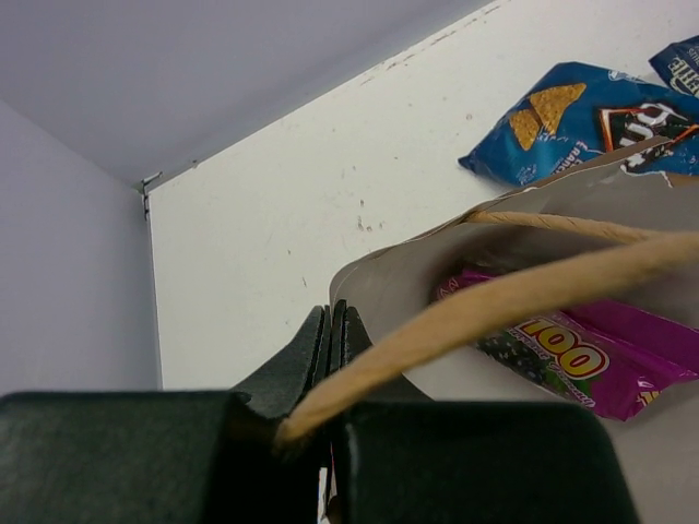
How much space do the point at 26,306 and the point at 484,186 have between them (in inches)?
19.84

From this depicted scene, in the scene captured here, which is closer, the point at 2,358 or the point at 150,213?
the point at 2,358

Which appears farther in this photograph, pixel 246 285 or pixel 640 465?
pixel 246 285

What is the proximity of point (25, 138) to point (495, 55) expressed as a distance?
601 mm

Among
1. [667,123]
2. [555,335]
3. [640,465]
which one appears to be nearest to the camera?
[555,335]

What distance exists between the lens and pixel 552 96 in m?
0.418

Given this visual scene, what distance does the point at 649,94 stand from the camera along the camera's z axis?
37.5 cm

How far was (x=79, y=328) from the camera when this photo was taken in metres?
0.492

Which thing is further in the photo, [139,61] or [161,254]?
[161,254]

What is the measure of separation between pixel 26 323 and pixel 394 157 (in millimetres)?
442

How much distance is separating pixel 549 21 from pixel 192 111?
1.611 ft

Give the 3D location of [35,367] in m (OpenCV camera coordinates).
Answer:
(-0.324, 0.103, 0.425)

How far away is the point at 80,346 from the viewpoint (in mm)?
484

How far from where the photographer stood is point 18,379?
40.4 cm

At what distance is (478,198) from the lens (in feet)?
1.516

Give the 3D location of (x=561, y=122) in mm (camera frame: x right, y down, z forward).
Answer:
(194, -135, 399)

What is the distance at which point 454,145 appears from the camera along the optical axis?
49.9 centimetres

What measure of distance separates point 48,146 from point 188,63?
0.219 meters

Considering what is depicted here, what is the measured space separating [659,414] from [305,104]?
549 mm

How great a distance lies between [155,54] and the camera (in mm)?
529

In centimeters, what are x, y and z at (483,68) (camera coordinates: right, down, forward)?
(15.8, -24.6, 52.7)

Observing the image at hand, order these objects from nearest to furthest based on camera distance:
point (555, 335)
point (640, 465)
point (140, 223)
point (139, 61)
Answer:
point (555, 335) < point (640, 465) < point (139, 61) < point (140, 223)

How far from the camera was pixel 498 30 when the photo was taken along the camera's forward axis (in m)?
0.542
